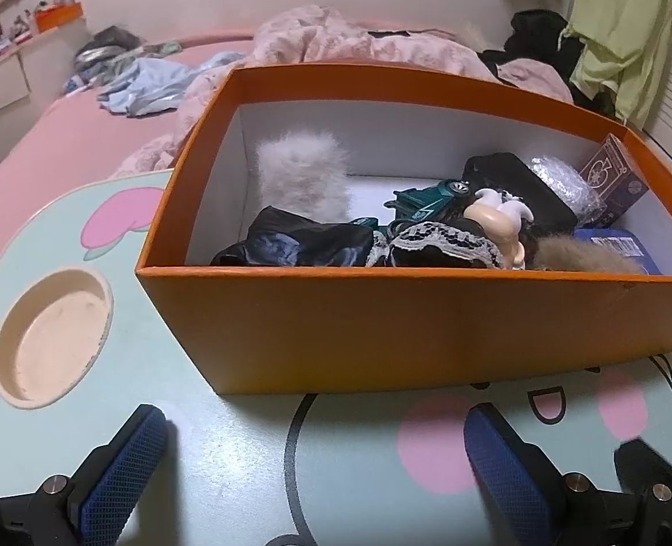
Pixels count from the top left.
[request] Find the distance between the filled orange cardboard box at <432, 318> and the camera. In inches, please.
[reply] approx. 3.2 inches
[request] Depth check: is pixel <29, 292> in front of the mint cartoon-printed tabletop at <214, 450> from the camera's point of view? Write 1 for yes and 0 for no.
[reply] 0
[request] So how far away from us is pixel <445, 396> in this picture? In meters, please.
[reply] approx. 0.117 meters
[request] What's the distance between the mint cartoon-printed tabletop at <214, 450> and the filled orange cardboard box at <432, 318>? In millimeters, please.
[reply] approx. 81 millimeters
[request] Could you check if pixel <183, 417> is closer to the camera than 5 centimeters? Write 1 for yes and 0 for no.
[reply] 0
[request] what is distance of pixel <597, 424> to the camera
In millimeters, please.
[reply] approx. 107 millimeters
